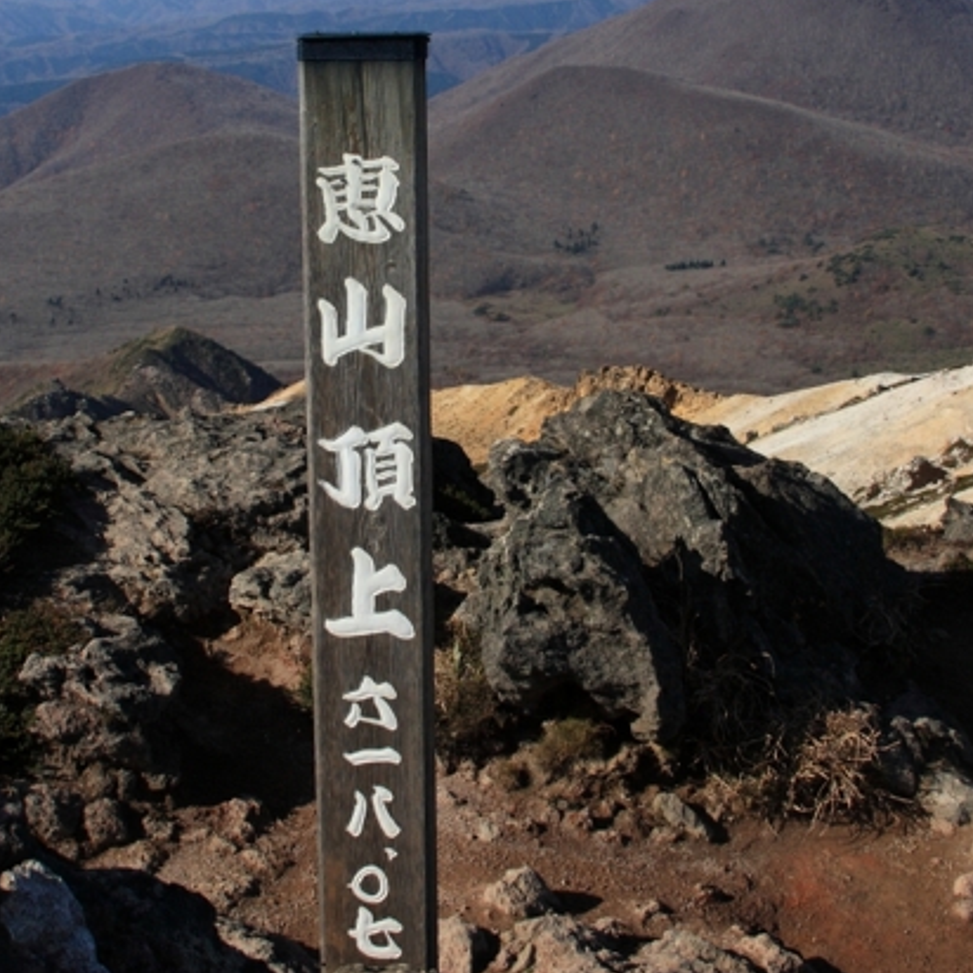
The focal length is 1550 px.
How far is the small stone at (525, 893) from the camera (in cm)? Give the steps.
Edges: (482, 898), (557, 898)
True size ≈ 35.6 cm
Apparent size = 557 − 482 = 75 px
Distance from the camera = focal length × true size / apparent size = 1550 × 35.6 / 75 = 735.7 cm
